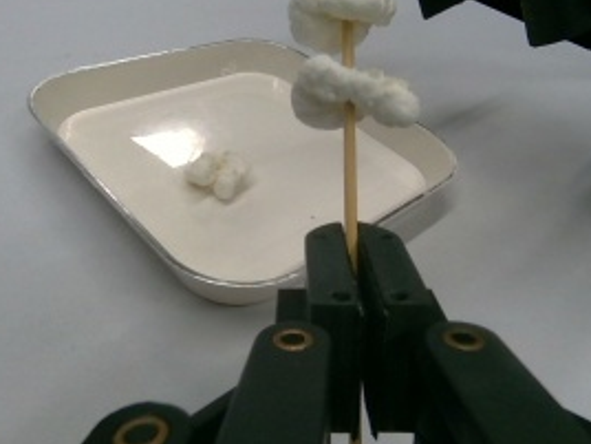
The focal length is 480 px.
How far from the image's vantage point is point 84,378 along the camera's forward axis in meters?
0.134

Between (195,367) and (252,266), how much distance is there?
0.146 feet

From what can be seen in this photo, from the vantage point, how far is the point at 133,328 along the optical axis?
149 mm

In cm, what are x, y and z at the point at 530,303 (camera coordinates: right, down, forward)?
(9.3, 3.2, 18.7)

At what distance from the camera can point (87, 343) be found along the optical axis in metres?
0.142

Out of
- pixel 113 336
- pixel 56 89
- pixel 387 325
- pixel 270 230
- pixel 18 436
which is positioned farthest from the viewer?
pixel 56 89

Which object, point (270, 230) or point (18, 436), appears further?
point (270, 230)

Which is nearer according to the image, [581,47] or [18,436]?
[18,436]

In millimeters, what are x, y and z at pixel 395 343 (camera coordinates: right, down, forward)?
(14, 17, 65)

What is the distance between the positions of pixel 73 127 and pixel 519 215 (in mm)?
213

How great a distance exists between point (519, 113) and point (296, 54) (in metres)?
0.156

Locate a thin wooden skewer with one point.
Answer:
(349, 160)

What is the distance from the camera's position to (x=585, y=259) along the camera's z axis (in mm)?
215

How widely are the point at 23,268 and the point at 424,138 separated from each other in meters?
0.183

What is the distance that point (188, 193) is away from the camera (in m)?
0.197

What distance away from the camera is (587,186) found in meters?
0.262

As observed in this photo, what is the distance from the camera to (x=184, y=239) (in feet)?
0.585

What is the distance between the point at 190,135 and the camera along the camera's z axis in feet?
0.749
